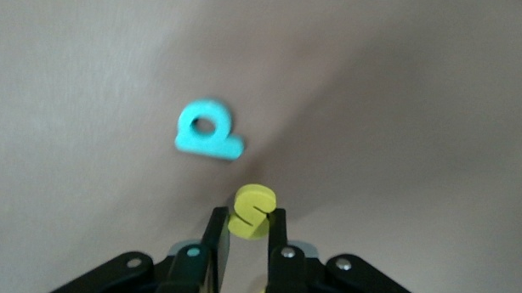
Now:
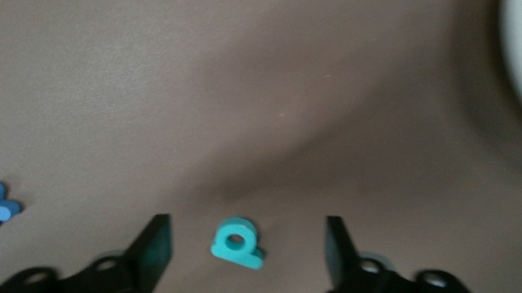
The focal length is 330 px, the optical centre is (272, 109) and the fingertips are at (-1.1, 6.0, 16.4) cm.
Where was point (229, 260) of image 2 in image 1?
[198, 151]
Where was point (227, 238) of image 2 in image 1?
[194, 123]
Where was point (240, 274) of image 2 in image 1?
[212, 168]
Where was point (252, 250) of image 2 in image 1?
[226, 134]
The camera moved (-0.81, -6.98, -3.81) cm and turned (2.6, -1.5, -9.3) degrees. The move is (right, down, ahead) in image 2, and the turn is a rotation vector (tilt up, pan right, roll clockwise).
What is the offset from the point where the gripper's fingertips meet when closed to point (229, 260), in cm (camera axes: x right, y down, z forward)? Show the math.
Match in image 1: (198, 151)
Lens distortion: small
With the camera's turn undone = (198, 151) rotated by (-2.6, 1.5, 9.3) degrees = (200, 154)
Shift in y = 154 - 260 = -106 px
Pixels from centre = 154 - 109 = 45 px
Depth = (focal length · move down - pixels from centre · move ahead) / shift = (330 · (-6.98) - 45 · (-3.81)) / (-106) = (-2303.4 - (-171.45)) / (-106) = -2131.95 / (-106) = 20.1 cm
Right of the camera = (x - centre x) · depth / focal length = (229 - 272) · 20.1 / 330 = -2.6 cm
Down from the camera = (y - centre y) · depth / focal length = (260 - 109) · 20.1 / 330 = 9.2 cm
From the fingertips = (right, down, depth) - fingertips = (-2.6, 9.2, 20.1) - (-1.1, 6.0, 16.4) = (-1.5, 3.2, 3.7) cm
Between the fingers? no
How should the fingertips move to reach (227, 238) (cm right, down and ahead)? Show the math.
Match in image 1: (194, 123)
Lens distortion: small
With the camera's turn undone = (194, 123) rotated by (-2.6, 1.5, 9.3) degrees = (200, 126)
Shift in y = 126 - 238 = -112 px
Pixels from centre = 126 - 109 = 17 px
Depth = (focal length · move down - pixels from centre · move ahead) / shift = (330 · (-6.98) - 17 · (-3.81)) / (-112) = (-2303.4 - (-64.77)) / (-112) = -2238.63 / (-112) = 20.0 cm
Right of the camera = (x - centre x) · depth / focal length = (227 - 272) · 20.0 / 330 = -2.7 cm
Down from the camera = (y - centre y) · depth / focal length = (238 - 109) · 20.0 / 330 = 7.8 cm
From the fingertips = (right, down, depth) - fingertips = (-2.7, 7.8, 20.0) - (-1.1, 6.0, 16.4) = (-1.6, 1.8, 3.6) cm
Between the fingers? no
